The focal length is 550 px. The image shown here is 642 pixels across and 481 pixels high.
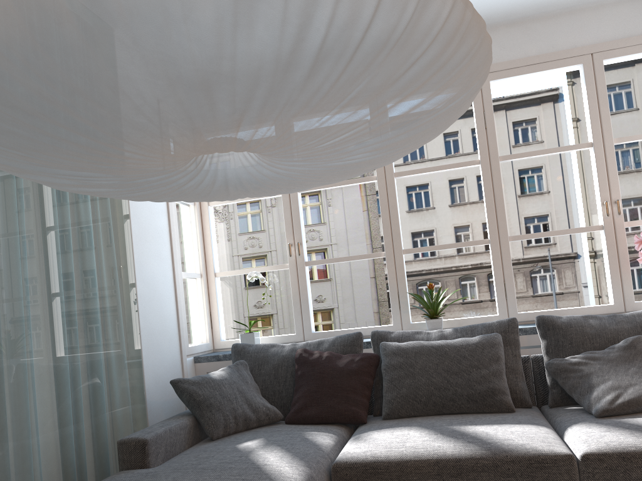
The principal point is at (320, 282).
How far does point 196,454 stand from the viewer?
2535mm

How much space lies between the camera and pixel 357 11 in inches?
38.4

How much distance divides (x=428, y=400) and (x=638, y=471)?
1.01m

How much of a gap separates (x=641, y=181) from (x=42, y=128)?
5385 cm

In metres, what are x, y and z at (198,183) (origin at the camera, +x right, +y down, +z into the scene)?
(-0.37, -0.30, 1.67)

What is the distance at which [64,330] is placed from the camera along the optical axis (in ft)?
8.32

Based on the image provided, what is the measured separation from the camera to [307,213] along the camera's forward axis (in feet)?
205

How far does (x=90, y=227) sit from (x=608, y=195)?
3.05 meters

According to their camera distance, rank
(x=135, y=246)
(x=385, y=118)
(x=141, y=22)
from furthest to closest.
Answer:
(x=135, y=246) > (x=385, y=118) > (x=141, y=22)

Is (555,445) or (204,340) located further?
(204,340)

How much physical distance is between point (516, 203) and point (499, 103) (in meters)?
9.97

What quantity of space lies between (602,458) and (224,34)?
77.3 inches

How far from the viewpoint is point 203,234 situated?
13.5 ft

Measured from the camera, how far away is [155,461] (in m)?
2.48

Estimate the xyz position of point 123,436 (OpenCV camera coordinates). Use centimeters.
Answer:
(-102, 80, 288)

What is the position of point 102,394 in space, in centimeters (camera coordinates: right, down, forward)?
(-108, 56, 275)

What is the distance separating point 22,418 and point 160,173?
4.45 feet

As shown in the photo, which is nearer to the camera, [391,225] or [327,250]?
[391,225]

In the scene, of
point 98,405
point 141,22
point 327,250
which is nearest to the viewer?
point 141,22

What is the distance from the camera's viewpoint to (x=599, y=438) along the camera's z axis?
2.18m

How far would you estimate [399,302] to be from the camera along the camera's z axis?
375 centimetres

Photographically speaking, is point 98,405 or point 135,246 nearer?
point 98,405

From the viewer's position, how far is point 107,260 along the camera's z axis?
2.91 m
